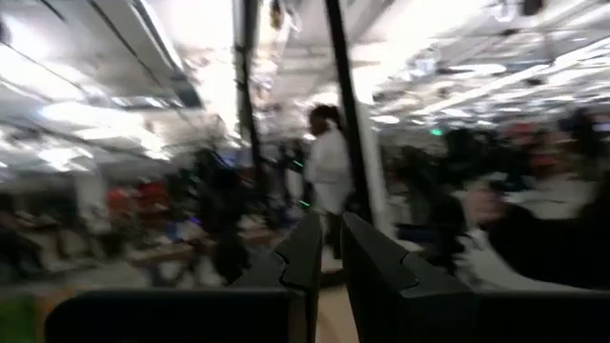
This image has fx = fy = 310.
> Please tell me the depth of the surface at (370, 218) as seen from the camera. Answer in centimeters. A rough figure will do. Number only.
82
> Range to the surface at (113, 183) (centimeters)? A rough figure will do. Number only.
475
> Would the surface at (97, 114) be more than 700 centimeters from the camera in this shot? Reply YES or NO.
NO.
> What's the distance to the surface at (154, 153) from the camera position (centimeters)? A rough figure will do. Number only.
481
